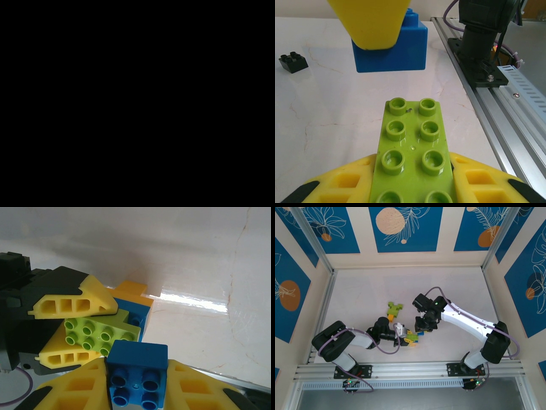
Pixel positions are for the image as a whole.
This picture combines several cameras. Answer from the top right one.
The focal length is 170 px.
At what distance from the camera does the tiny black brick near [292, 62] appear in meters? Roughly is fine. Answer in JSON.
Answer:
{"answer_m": 0.29}
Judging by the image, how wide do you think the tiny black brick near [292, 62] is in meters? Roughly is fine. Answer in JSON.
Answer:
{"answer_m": 0.04}
